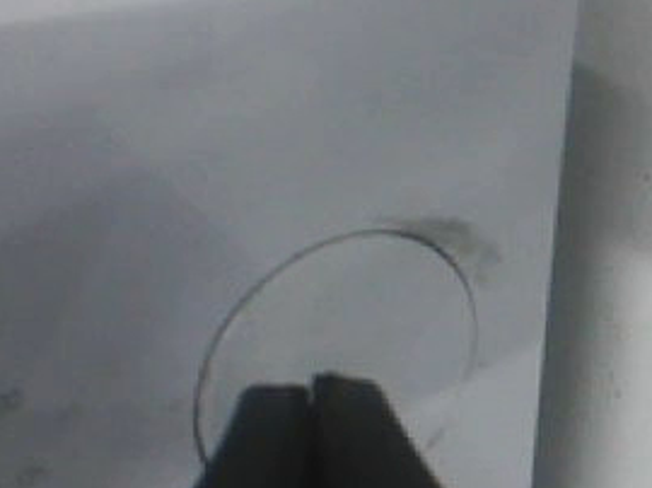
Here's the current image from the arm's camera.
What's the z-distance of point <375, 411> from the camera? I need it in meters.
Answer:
0.110
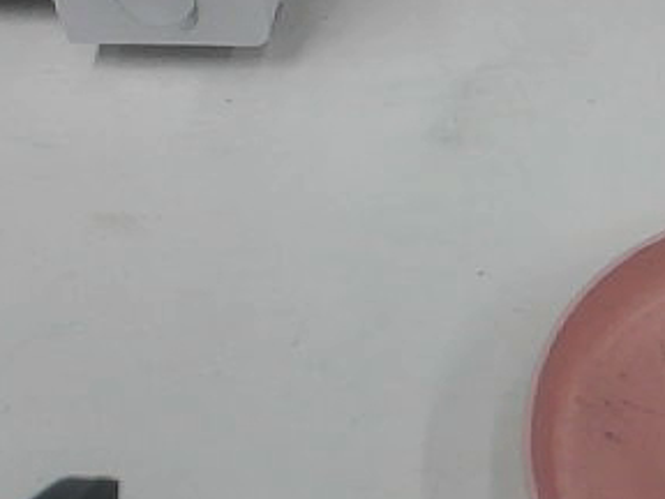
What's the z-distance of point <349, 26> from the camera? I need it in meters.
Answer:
0.557
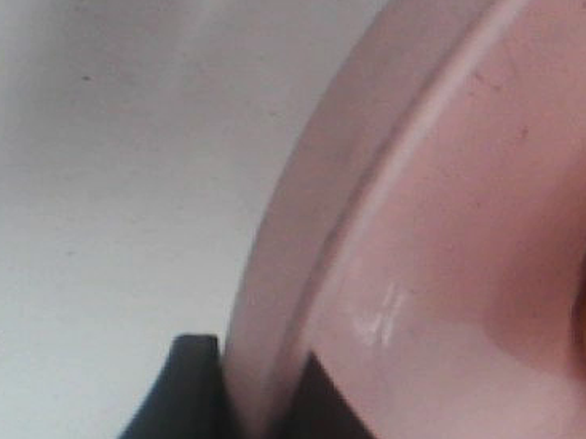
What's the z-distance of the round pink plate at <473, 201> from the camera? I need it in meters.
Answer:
0.119
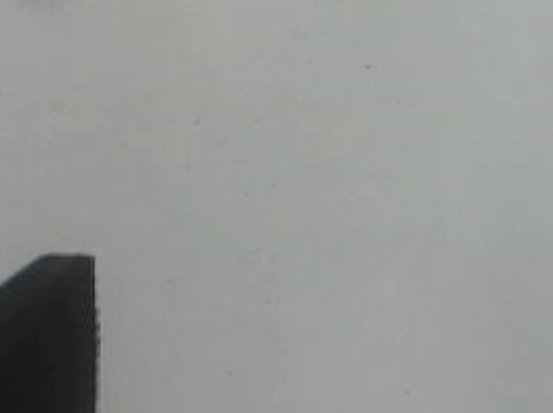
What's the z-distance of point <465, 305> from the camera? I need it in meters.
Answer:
0.386
